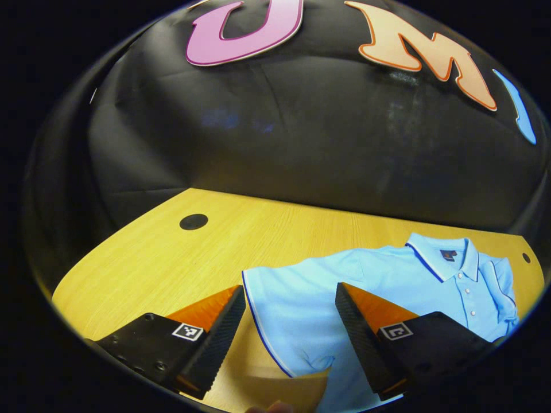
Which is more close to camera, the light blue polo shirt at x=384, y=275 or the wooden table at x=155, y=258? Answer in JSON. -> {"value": "light blue polo shirt"}
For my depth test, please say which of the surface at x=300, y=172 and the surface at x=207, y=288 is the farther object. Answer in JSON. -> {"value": "surface at x=300, y=172"}
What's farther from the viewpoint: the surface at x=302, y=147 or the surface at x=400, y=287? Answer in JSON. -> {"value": "surface at x=302, y=147"}
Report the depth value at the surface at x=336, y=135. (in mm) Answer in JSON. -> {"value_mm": 259}
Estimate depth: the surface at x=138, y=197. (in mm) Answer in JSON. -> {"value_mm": 424}
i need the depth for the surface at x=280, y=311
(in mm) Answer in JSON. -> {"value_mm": 145}
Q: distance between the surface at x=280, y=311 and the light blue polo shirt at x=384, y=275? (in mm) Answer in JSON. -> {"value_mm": 130}
